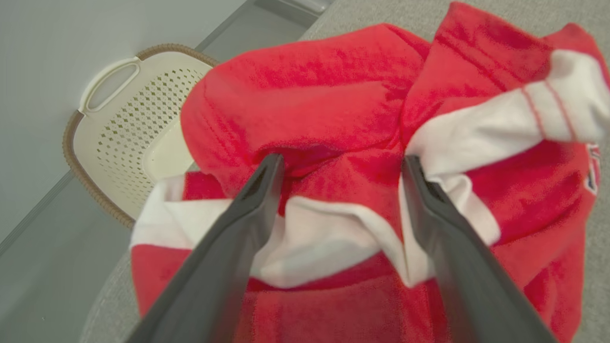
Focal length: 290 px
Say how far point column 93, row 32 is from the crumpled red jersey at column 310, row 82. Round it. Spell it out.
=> forty-five centimetres
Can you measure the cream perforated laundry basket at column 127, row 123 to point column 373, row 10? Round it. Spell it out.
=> forty-nine centimetres
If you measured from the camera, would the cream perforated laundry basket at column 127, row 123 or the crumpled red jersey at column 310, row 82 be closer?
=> the crumpled red jersey
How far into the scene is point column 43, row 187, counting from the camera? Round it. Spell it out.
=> fifty-two centimetres
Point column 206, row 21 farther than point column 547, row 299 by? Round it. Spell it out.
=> forty-six centimetres
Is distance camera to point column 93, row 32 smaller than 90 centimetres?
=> yes
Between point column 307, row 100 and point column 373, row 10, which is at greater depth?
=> point column 373, row 10
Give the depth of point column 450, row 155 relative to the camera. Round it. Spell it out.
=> nine centimetres
